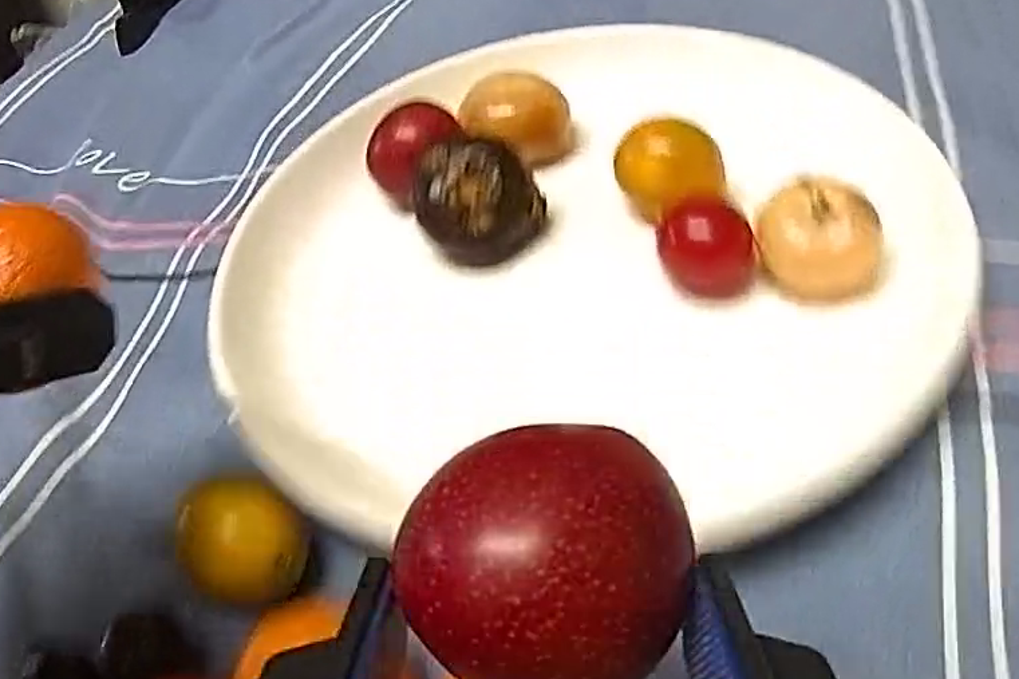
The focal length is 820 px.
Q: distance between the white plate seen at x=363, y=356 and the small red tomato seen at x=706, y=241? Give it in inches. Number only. 4.7
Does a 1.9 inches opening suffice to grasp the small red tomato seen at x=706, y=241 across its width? Yes
